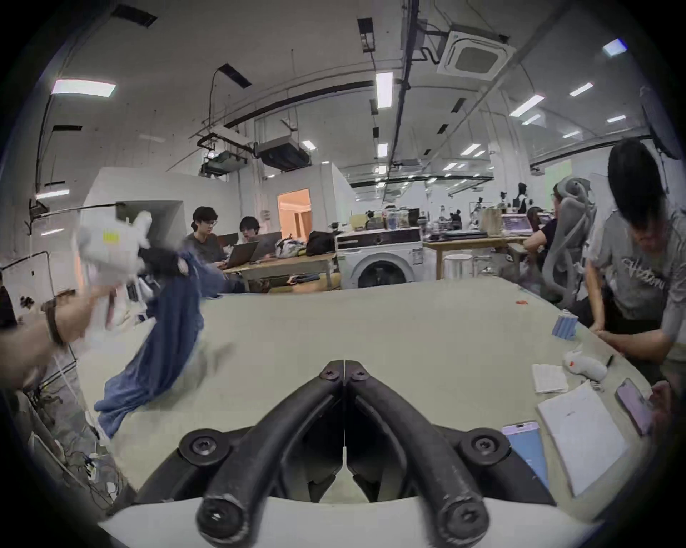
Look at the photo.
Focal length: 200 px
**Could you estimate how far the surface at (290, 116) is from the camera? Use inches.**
209 inches.

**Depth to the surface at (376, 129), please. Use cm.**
640 centimeters.

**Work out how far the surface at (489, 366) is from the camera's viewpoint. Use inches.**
13 inches.

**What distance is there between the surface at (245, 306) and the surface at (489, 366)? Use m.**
1.08 meters.

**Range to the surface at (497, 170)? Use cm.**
446 centimeters.

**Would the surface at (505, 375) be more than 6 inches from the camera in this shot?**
Yep.

